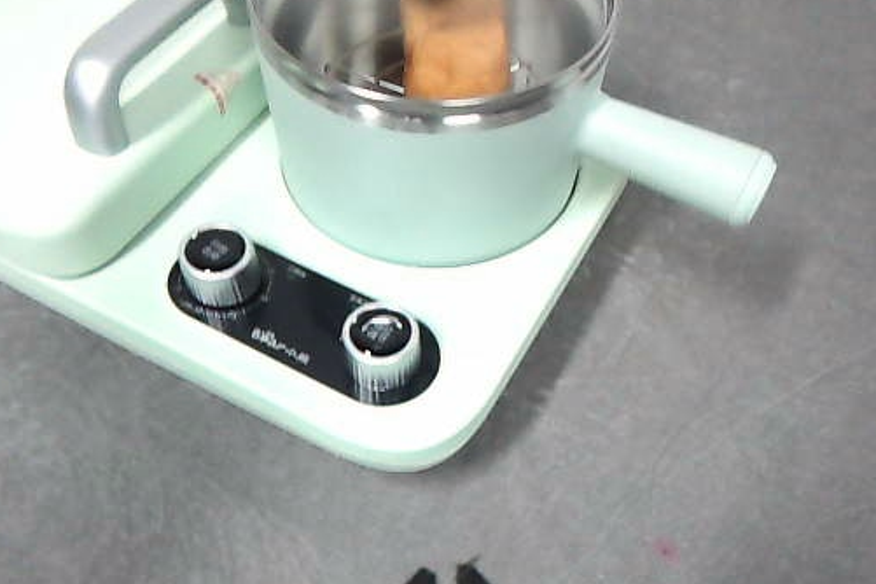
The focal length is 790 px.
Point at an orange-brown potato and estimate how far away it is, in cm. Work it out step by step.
Location: (453, 48)
Endpoints: (404, 45), (507, 40)
Span in pixels = √((507 - 404)² + (45 - 40)²) = 103 px
Physical span ≈ 4.7 cm
Depth = focal length · physical span / span in pixels = 790 · 4.7 / 103 = 36.0 cm
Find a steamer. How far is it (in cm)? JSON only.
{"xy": [429, 180], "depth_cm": 32.8}
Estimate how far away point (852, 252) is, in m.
0.462
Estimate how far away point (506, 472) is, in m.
0.383
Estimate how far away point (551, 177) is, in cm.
35.4
